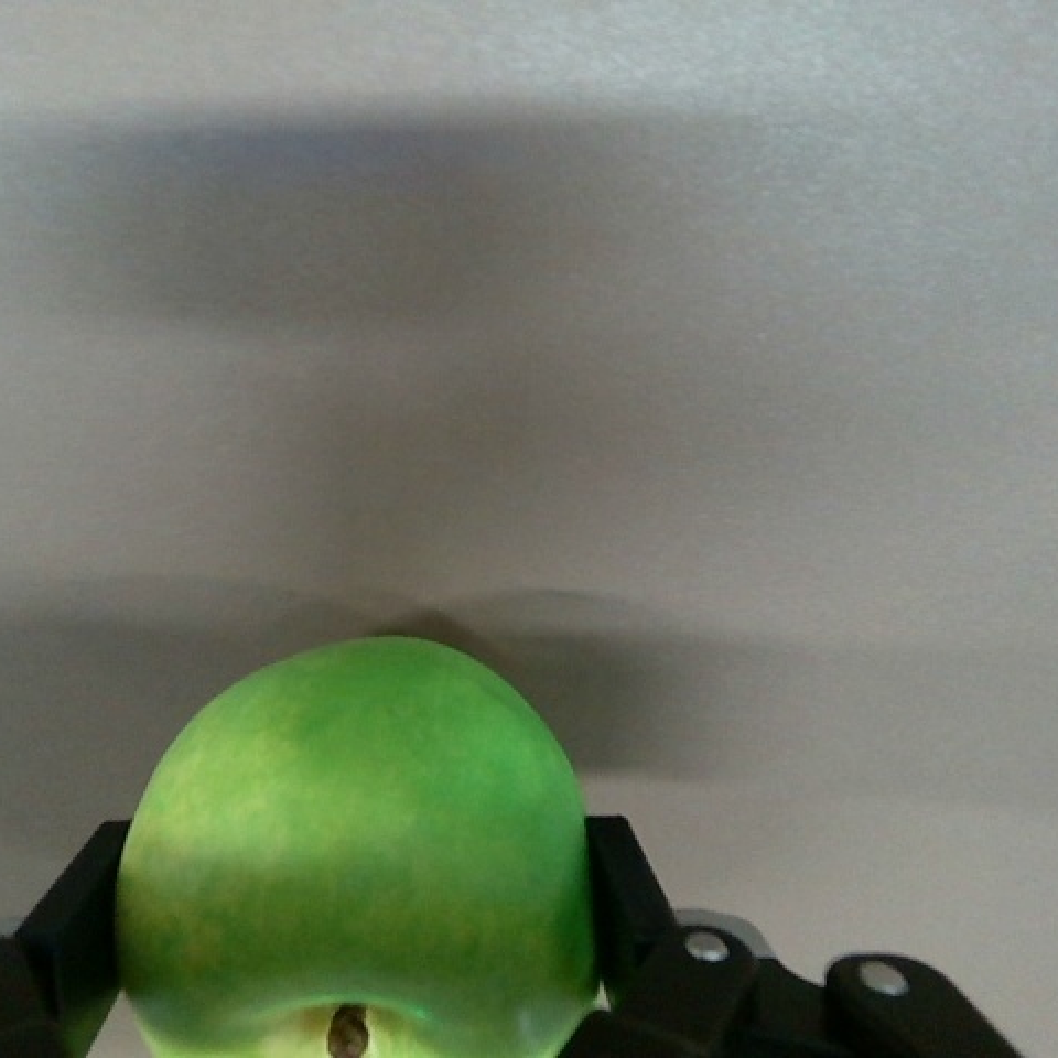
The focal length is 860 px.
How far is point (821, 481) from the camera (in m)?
0.15
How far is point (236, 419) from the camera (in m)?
0.16
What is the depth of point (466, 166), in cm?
13.8
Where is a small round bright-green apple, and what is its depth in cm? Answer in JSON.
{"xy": [355, 869], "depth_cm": 11.5}
